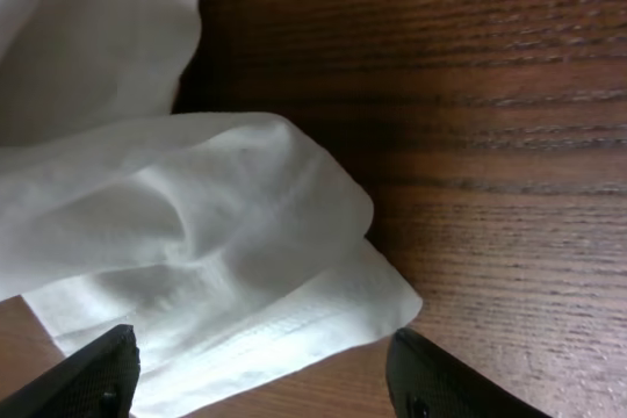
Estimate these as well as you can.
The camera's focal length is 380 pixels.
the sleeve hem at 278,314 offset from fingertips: 0 cm to the right, then 0 cm up, then 1 cm forward
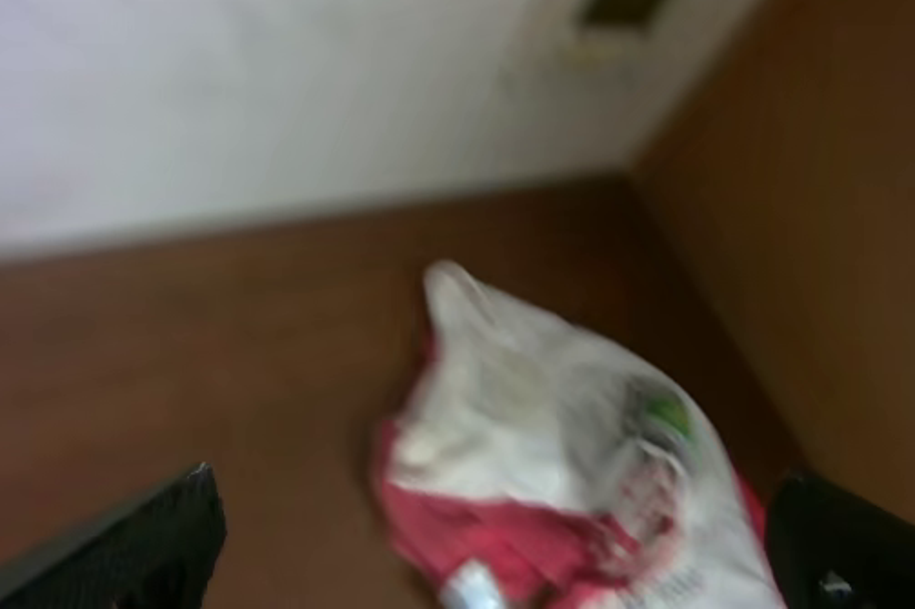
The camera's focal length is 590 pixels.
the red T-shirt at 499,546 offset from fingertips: 0 cm to the right, then 24 cm down, then 20 cm forward
